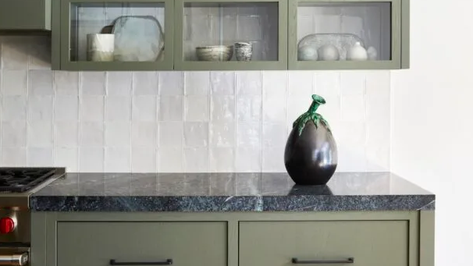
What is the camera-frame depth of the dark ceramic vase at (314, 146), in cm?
266.8
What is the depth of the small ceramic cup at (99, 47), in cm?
280.5
